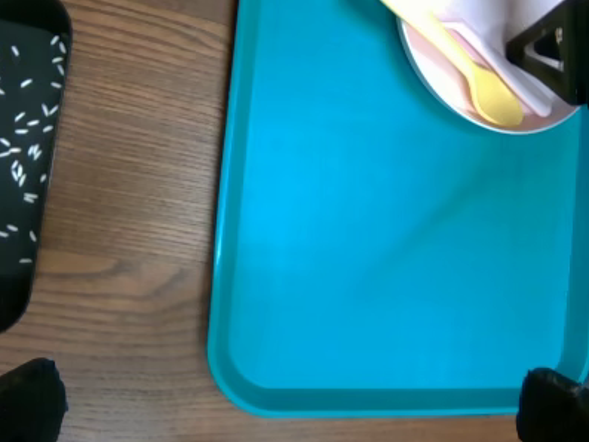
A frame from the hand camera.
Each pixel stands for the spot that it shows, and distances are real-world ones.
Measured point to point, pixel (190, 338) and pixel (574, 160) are 33.2 cm apart.
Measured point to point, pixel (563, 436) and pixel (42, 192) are 28.5 cm apart.
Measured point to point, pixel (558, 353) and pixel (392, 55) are 27.2 cm apart.
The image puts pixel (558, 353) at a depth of 39.0 cm.
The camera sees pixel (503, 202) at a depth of 37.4 cm.
